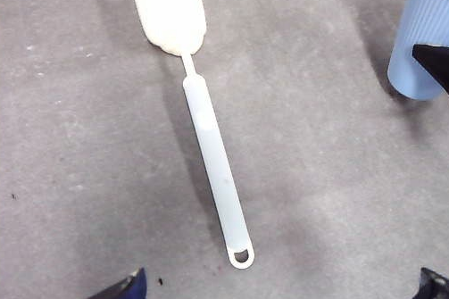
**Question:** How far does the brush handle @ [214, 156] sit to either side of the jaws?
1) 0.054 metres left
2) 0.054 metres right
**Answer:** 1) 0.054 metres left

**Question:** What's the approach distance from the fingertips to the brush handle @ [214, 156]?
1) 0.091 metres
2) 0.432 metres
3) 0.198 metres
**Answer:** 3) 0.198 metres

